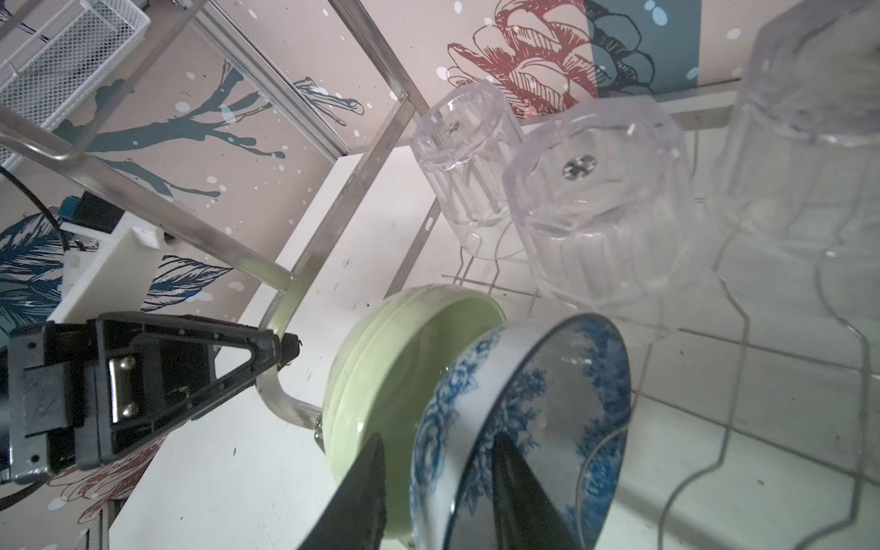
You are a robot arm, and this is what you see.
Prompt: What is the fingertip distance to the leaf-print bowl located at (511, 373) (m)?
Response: It's 0.032 m.

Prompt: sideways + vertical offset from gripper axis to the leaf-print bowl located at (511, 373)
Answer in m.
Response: The in-plane displacement from the gripper axis to the leaf-print bowl located at (511, 373) amounts to 0.023 m right and 0.021 m up.

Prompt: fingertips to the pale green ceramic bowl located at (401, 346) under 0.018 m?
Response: No.

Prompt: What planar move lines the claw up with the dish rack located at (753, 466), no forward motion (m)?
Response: The offset is 0.159 m right and 0.064 m down.

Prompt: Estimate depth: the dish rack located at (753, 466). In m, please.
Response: The dish rack located at (753, 466) sits about 0.154 m away.

